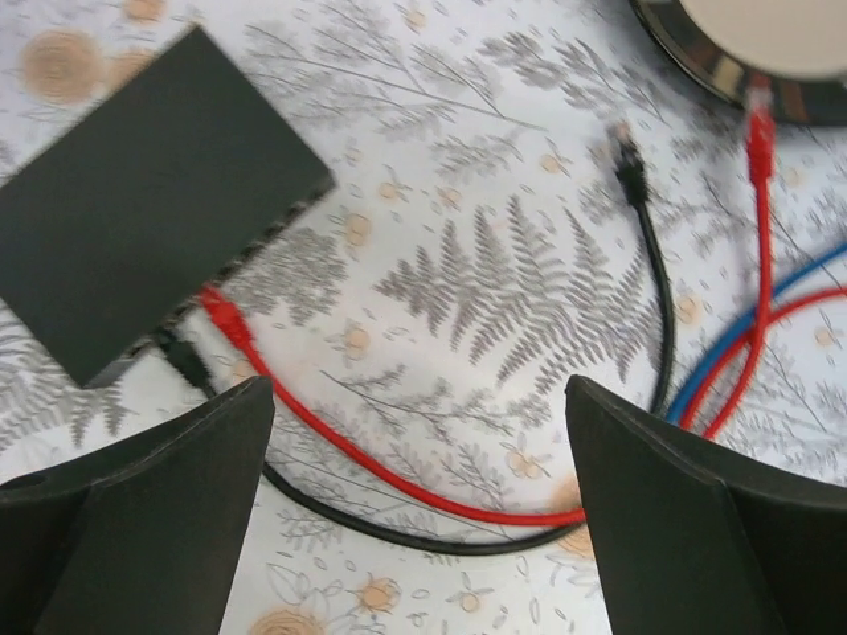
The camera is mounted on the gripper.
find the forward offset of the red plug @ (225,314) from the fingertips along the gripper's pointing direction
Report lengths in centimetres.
The fingertips would draw even with the red plug @ (225,314) after a forward move of 8.5 centimetres.

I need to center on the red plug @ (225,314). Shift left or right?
In this image, the red plug @ (225,314) sits on the gripper's left.

